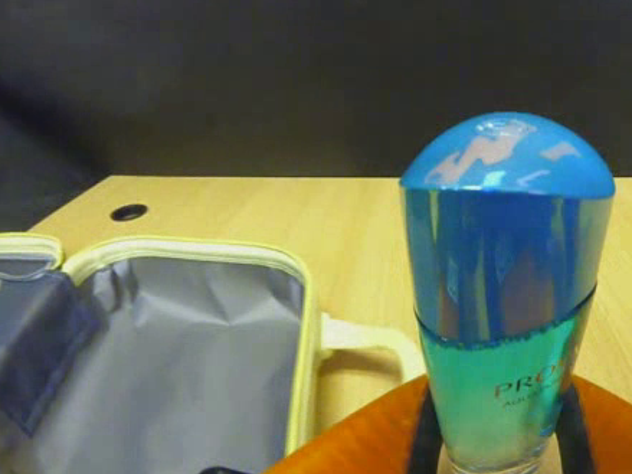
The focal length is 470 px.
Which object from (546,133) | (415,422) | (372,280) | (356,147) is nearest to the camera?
(546,133)

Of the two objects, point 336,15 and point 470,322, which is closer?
point 470,322

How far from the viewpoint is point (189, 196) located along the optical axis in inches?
26.39

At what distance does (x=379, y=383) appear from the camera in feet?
1.066

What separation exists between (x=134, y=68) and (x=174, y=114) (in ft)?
0.334

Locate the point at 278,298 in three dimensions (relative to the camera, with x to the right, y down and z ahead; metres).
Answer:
(-0.033, 0.057, 0.382)

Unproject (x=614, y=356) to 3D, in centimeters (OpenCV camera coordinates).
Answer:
(22.0, 11.6, 29.4)

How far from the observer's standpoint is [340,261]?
0.492 meters

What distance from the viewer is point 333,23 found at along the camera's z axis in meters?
0.527

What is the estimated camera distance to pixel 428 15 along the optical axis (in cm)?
49.6

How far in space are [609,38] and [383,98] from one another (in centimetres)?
32.1

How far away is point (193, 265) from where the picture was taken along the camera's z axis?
1.302ft

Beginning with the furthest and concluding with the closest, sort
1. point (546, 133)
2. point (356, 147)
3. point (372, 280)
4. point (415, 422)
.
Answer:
point (356, 147), point (372, 280), point (415, 422), point (546, 133)

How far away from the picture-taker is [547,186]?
0.220 feet

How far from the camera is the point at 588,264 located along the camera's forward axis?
7.6 centimetres

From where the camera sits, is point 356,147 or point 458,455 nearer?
point 458,455

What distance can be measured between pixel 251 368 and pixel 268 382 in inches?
0.90

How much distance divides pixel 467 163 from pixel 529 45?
0.547 meters

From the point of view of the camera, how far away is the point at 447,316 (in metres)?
0.088

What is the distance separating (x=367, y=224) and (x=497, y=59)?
0.291 m

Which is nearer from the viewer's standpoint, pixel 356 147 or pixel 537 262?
pixel 537 262

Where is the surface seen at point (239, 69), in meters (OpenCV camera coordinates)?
(-0.118, -0.244, 0.588)

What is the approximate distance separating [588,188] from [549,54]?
0.553m
